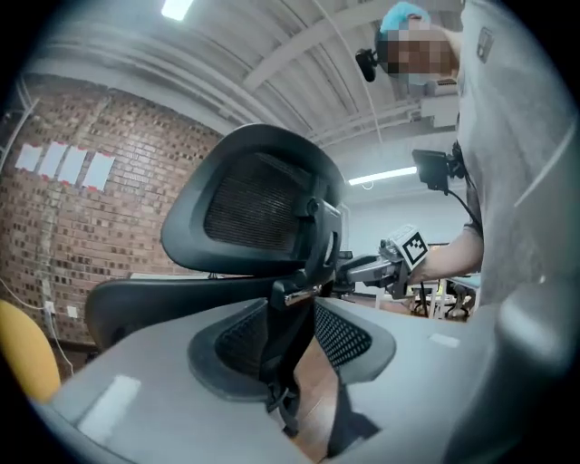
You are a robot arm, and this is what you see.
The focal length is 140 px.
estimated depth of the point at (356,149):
73.2 in
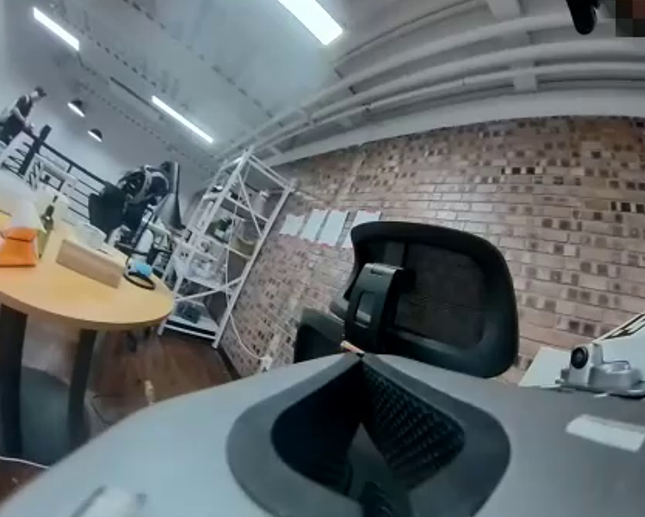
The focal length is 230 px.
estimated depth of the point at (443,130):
52.6 in
